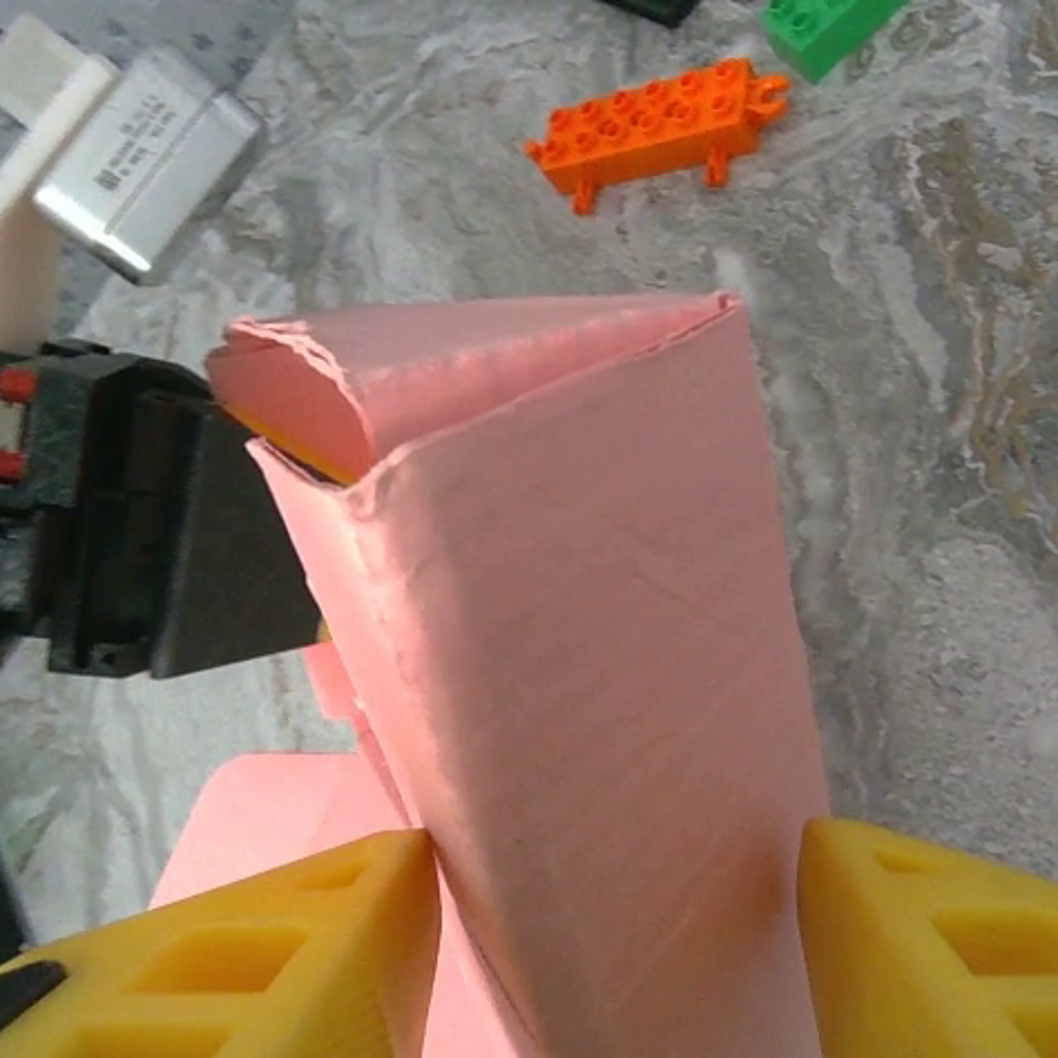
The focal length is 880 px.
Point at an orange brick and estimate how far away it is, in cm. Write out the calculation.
Pixel: (699, 117)
Endpoints: (546, 174), (786, 104)
Size in the image = √((786 - 546)² + (174 - 104)²) = 250 px
Real size ≈ 10.8 cm
Distance from the camera = focal length · real size / size in the image = 880 · 10.8 / 250 = 38.0 cm
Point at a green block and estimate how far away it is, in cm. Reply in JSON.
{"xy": [813, 34], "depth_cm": 33.6}
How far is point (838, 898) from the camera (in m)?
0.08
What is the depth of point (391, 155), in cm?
47.8
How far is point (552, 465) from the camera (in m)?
0.07
